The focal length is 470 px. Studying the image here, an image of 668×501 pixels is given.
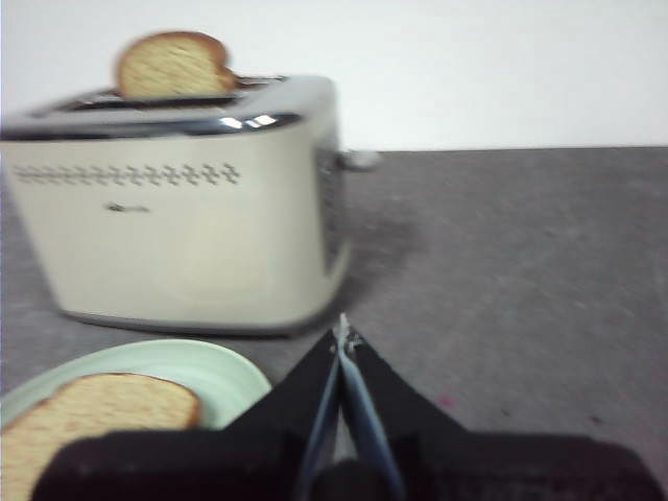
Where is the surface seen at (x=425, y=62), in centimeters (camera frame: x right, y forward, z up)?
(12.2, 69.6, 27.6)

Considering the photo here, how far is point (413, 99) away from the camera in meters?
0.727

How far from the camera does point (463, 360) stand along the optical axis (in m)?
0.342

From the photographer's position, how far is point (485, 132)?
0.735 m

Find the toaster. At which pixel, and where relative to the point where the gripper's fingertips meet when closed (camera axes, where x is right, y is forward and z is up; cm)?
[179, 231], offset (-11.4, 19.6, 3.8)

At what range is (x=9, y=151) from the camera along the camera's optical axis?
32.8 centimetres

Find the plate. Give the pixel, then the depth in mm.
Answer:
[224, 377], 328 mm

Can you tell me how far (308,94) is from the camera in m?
0.331

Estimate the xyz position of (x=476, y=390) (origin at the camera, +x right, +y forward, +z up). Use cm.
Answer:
(9.0, 31.6, -9.5)

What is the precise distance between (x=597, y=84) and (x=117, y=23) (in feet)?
2.363

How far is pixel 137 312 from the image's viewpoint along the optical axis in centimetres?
38.2

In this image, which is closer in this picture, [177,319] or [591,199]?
[177,319]

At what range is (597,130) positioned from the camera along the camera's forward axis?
0.706 m

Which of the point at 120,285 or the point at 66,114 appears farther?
the point at 120,285

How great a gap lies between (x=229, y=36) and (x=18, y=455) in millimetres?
639

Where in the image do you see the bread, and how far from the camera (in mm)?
(95, 412), 294 mm

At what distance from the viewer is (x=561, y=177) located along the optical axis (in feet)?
2.042

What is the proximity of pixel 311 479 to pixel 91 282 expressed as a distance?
0.354 meters

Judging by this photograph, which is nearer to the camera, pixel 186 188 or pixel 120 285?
pixel 186 188

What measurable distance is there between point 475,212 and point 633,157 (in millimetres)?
292
